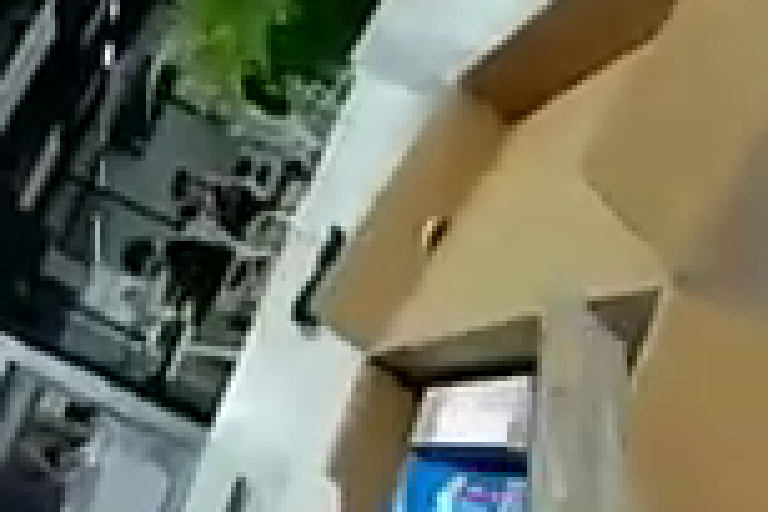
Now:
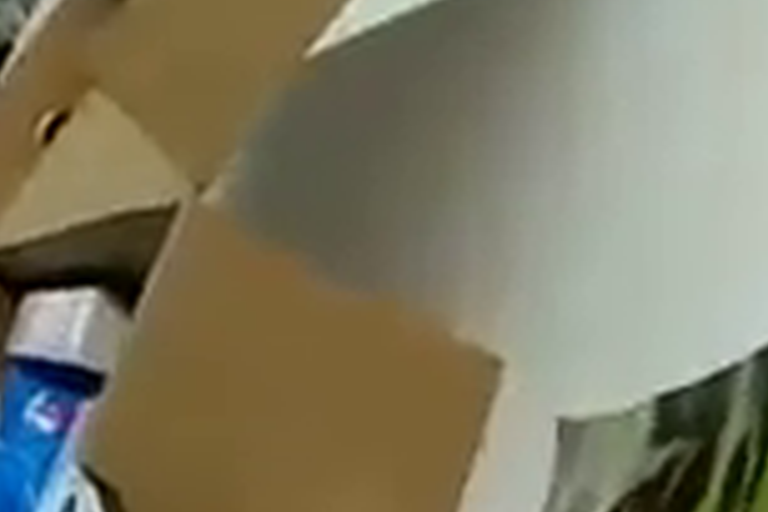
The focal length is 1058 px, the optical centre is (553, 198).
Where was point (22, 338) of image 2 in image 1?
[430, 429]
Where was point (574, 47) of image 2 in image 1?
out of view
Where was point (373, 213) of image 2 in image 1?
out of view
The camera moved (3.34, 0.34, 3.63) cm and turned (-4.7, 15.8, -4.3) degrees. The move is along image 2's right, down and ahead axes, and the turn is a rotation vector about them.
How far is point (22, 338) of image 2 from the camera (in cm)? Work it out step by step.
Same point in image 1: (430, 429)
Lens distortion: too large to triangulate
Depth ~ 35.9 cm
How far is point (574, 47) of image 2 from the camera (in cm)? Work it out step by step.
Same point in image 1: out of view, so can't triangulate
Depth ~ 30.2 cm
